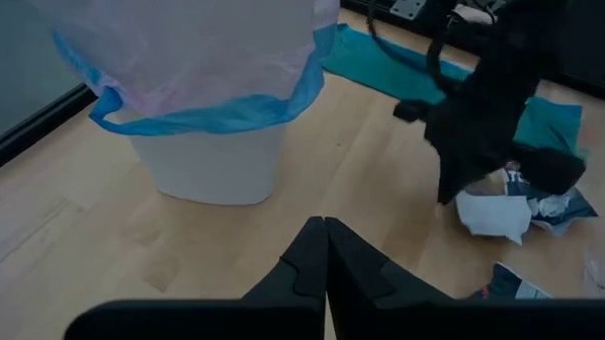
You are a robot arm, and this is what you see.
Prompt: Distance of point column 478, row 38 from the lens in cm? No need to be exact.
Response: 60

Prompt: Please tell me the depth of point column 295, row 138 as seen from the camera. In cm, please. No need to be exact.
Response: 45

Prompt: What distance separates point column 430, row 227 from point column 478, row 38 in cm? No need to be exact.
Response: 42

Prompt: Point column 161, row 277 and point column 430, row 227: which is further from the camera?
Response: point column 430, row 227

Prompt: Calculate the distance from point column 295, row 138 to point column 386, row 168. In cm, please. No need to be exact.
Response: 13

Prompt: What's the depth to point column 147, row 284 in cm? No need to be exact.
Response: 31

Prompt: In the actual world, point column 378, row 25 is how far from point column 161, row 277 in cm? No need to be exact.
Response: 58

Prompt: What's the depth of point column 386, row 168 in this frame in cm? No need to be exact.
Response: 43

